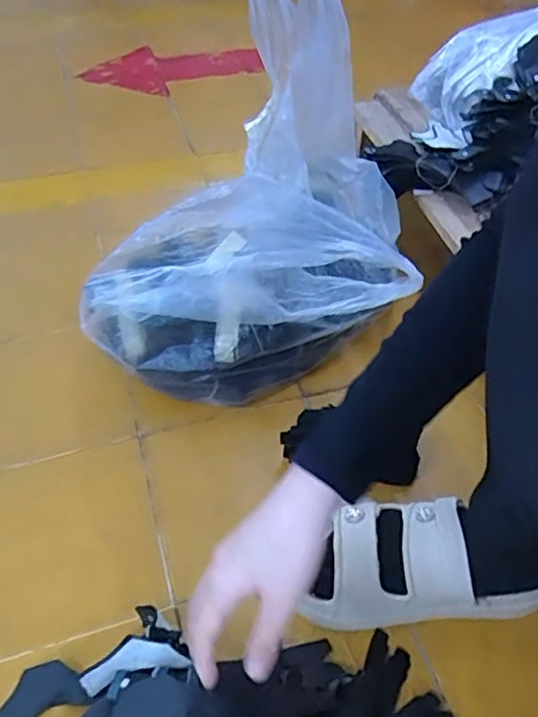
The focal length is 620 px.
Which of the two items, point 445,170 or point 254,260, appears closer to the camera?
point 254,260

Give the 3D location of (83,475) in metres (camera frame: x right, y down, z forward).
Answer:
(-0.199, 0.125, 0.675)

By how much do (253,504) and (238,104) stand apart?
103.1 cm

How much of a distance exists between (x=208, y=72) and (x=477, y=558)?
121.3 centimetres

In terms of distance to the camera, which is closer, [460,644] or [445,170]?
[460,644]

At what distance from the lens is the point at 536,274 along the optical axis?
0.872ft

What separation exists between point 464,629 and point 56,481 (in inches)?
17.12

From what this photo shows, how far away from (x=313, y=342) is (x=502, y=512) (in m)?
0.334

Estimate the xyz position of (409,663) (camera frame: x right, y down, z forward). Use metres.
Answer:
(0.124, 0.269, 0.543)

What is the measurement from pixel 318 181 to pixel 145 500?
0.464 m

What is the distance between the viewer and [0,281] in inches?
36.10

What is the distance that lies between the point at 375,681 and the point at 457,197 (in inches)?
23.50

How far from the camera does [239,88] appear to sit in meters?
1.363

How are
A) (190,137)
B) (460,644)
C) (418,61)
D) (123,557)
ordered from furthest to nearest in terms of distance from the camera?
(418,61) > (190,137) > (123,557) > (460,644)

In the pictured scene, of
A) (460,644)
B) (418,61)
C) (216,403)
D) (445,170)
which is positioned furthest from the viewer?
(418,61)

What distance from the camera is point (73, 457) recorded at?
2.259ft

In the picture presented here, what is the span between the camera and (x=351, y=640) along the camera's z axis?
1.842 feet

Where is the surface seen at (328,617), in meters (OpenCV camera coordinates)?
(0.054, 0.232, 0.556)

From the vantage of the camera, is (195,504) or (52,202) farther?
(52,202)

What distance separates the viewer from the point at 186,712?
445mm

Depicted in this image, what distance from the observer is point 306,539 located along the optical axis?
39.6 centimetres

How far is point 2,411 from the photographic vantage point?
739mm

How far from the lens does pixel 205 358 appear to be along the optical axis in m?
0.688
